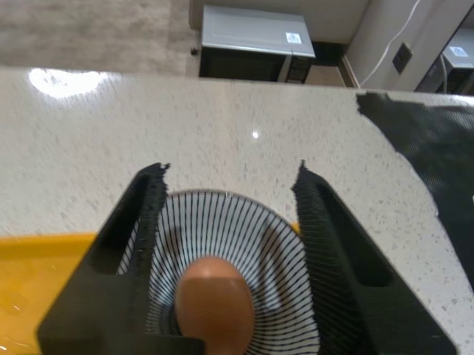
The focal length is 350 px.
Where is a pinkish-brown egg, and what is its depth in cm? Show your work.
Pixel: (215, 307)
Opposite edges: (177, 319), (252, 302)
Span in pixels = √((252 − 177)² + (319 − 302)²) = 77 px
Physical span ≈ 3.7 cm
Depth = focal length × physical span / span in pixels = 350 × 3.7 / 77 = 16.8 cm
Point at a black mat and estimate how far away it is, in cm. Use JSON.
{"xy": [469, 160], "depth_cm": 31.3}
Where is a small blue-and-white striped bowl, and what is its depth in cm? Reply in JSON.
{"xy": [228, 224], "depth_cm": 18.6}
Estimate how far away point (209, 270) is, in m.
0.169
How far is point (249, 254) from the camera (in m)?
0.182
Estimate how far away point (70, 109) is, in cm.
29.9
